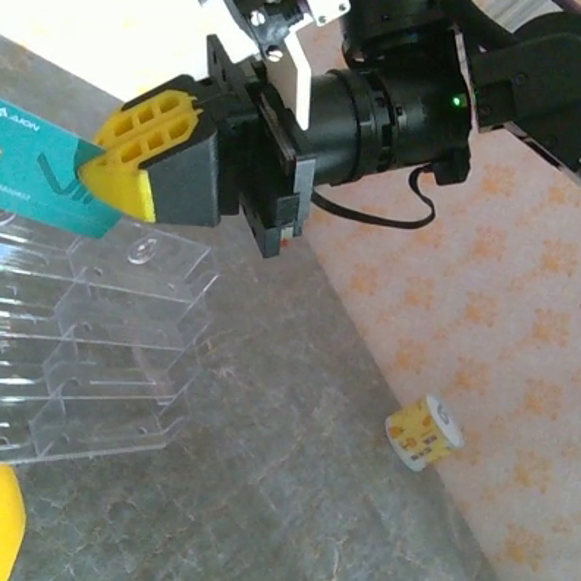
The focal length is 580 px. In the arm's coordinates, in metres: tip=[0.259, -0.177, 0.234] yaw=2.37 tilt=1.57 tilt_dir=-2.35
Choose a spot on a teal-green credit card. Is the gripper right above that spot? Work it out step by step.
Teal-green credit card: pixel (11, 165)
Going straight down, the gripper lands: below the image
Gap right in the image ≈ -0.093 m
Gap up in the image ≈ 0.179 m
Image right, in the arm's axes = (cos(yaw), sin(yaw)) = (cos(2.37), sin(2.37)) = (-0.717, 0.697)
Image up, in the arm's axes = (-sin(yaw), cos(yaw)) = (-0.697, -0.717)
Move = gap right × image right + gap up × image up = -0.093 × (-0.717, 0.697) + 0.179 × (-0.697, -0.717) = (-0.058, -0.193) m
Goal = tip + move = (0.259, -0.177) + (-0.058, -0.193) = (0.201, -0.370) m
Distance to move = √((-0.058)² + (-0.193)²) = 0.202 m
Lined up (within 0.02 m)? 0.202 ≥ 0.02, so no
